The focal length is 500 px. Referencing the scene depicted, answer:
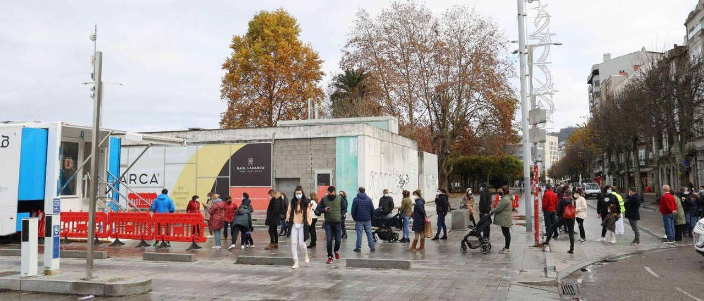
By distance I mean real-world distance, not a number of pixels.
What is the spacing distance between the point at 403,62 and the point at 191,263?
28.2 m

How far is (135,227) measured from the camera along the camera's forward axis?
14.0m

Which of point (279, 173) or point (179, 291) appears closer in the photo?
point (179, 291)

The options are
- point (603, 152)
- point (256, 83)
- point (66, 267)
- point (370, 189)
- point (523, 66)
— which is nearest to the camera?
point (66, 267)

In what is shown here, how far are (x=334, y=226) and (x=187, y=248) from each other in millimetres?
4607

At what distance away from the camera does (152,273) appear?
31.6 feet

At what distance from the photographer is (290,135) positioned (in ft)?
82.3

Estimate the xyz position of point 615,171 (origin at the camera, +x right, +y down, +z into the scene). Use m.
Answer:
(36.71, 2.88, 70.31)

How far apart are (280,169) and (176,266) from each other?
14.6 meters

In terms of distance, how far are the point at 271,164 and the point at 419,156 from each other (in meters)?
13.4

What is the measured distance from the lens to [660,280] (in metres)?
8.76

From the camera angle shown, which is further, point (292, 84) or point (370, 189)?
point (292, 84)

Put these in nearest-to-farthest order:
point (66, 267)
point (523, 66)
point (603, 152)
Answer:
point (66, 267)
point (523, 66)
point (603, 152)

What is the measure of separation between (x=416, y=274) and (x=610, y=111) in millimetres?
34768

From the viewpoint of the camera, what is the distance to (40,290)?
782 centimetres

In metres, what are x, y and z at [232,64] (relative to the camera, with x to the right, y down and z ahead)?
(-9.03, -6.49, 38.03)

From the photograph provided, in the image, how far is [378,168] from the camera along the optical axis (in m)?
26.1

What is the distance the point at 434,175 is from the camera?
38.8 meters

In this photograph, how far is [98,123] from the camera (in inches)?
324

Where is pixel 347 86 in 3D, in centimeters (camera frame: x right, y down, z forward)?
(-45, -614, 4834)

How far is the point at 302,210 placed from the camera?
10.6 metres

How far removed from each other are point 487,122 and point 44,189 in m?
31.2

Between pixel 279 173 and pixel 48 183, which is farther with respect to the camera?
pixel 279 173
